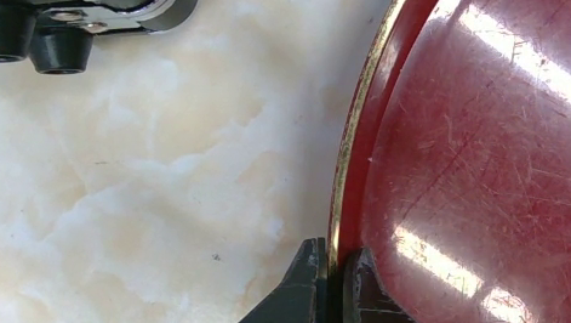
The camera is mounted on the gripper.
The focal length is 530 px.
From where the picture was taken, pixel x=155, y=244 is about 15.9 cm away.
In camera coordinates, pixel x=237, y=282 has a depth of 15.9 cm.
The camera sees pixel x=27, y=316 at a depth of 16.3 cm.
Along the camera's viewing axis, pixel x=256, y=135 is 15.5 cm out.
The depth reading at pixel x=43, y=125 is 15.9 cm.
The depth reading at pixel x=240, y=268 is 15.8 cm.
